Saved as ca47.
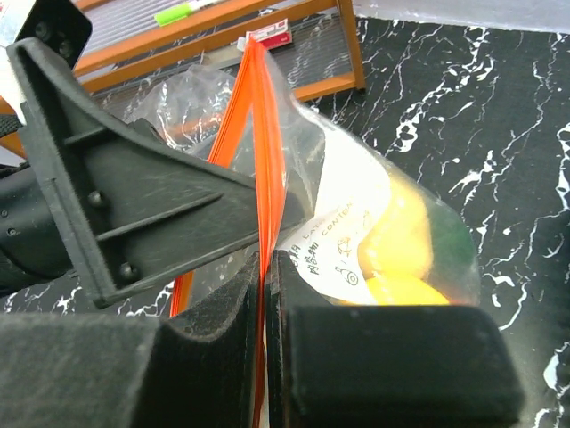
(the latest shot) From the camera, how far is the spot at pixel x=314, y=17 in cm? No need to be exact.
53 cm
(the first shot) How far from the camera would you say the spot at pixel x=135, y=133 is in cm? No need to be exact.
13 cm
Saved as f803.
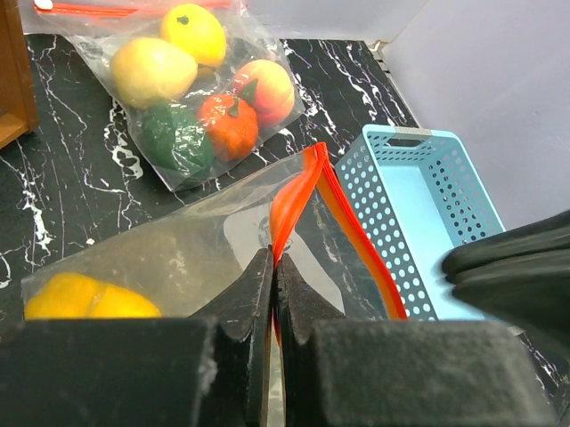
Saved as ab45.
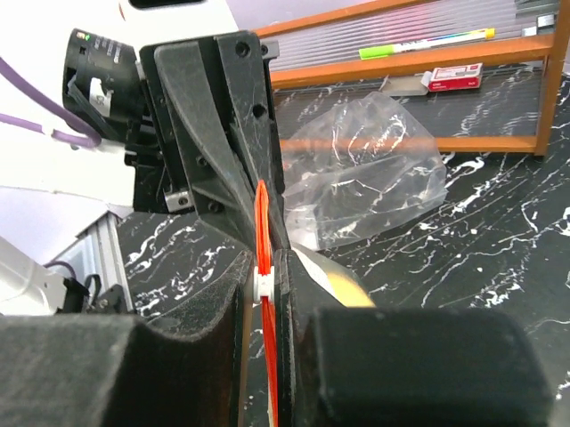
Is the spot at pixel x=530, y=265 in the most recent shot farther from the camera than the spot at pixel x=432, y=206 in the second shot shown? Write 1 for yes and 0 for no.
0
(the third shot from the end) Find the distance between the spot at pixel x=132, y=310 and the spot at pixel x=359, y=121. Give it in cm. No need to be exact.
36 cm
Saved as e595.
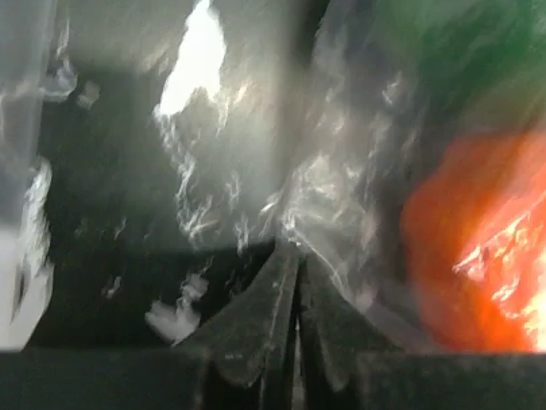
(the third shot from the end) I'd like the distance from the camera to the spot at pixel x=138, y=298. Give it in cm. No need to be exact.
28 cm
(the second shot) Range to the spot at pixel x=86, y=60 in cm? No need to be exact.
36 cm
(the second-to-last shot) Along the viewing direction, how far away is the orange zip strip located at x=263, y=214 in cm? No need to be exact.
15 cm
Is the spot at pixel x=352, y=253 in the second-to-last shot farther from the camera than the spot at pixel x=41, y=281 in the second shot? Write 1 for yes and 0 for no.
1
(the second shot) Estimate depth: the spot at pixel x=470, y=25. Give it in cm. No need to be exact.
63 cm
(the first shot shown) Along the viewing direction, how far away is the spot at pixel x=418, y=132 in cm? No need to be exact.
40 cm
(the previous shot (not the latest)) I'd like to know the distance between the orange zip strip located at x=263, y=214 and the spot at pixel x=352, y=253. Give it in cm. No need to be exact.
33 cm
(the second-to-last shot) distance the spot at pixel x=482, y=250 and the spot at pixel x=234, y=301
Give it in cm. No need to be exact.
39 cm
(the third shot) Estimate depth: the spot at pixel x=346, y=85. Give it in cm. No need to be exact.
65 cm
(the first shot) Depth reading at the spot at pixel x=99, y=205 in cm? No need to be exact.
14 cm
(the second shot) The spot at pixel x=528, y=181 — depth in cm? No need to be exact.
60 cm
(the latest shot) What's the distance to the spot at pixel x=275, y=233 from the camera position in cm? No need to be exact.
15 cm
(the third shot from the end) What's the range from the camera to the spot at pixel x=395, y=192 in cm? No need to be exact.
55 cm
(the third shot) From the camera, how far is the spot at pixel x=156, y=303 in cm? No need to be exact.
57 cm
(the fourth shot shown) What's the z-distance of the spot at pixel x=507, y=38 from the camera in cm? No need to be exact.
12 cm
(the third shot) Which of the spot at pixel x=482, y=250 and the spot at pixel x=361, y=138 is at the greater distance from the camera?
The spot at pixel x=361, y=138
